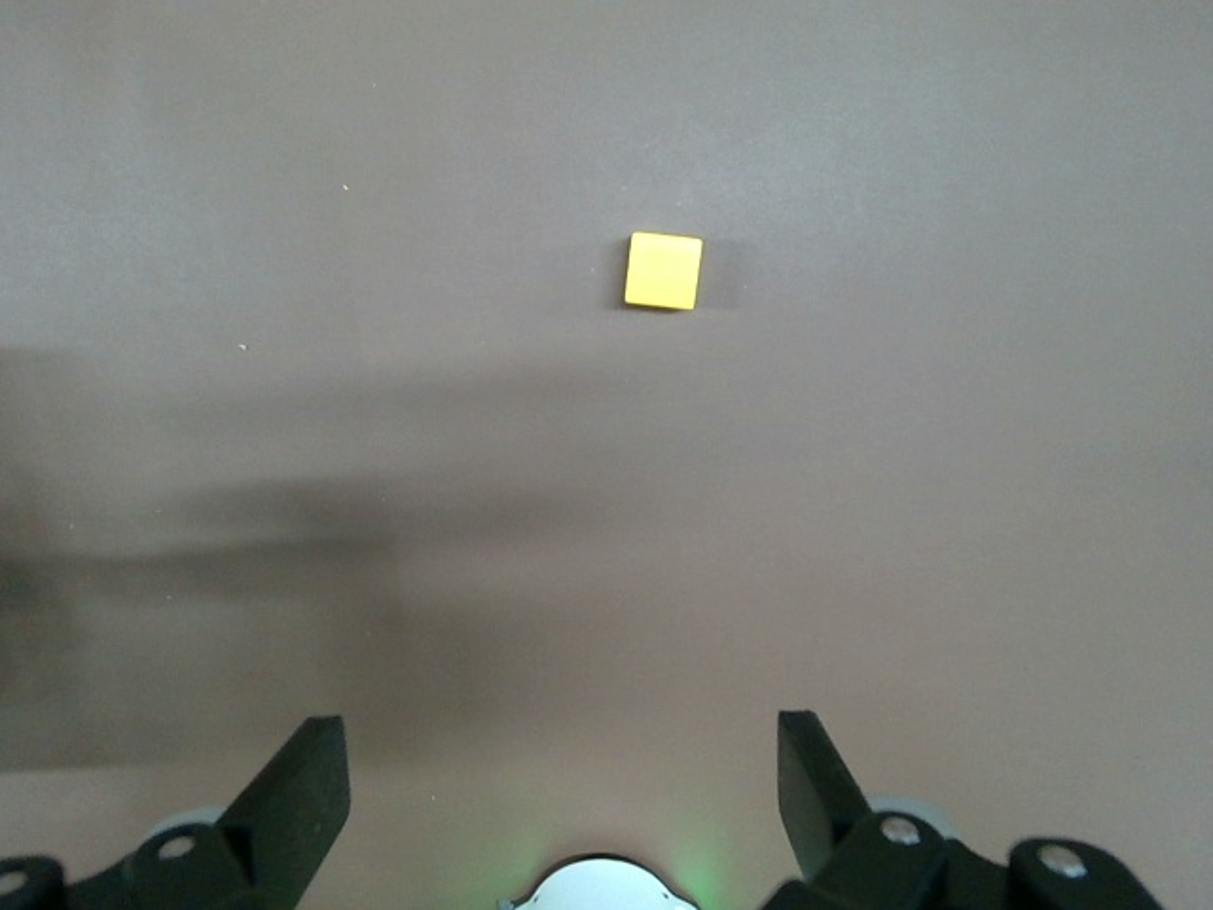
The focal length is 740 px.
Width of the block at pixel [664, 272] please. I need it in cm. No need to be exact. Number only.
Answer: 5
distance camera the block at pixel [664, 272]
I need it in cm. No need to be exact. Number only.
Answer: 52
